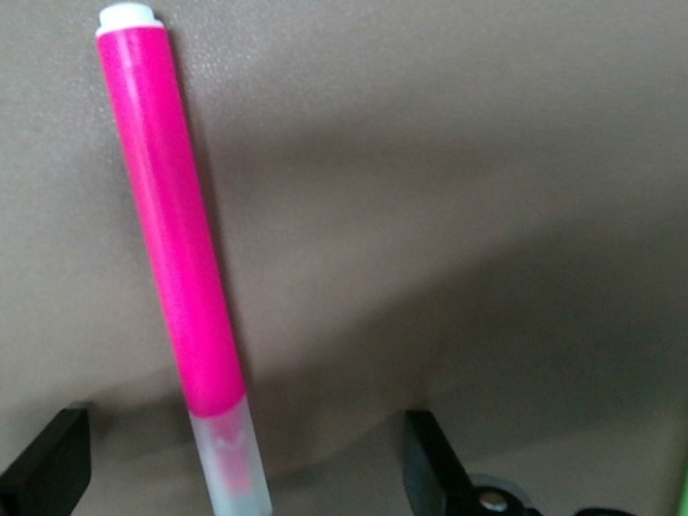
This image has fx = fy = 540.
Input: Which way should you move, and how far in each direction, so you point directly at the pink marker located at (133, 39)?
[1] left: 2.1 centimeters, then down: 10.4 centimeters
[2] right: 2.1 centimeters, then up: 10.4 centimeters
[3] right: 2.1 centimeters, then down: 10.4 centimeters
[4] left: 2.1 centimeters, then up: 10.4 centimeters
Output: [4] left: 2.1 centimeters, then up: 10.4 centimeters
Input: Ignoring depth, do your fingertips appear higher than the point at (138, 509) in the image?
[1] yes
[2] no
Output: [1] yes
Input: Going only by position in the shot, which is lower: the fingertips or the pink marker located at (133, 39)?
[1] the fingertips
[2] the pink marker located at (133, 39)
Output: [1] the fingertips
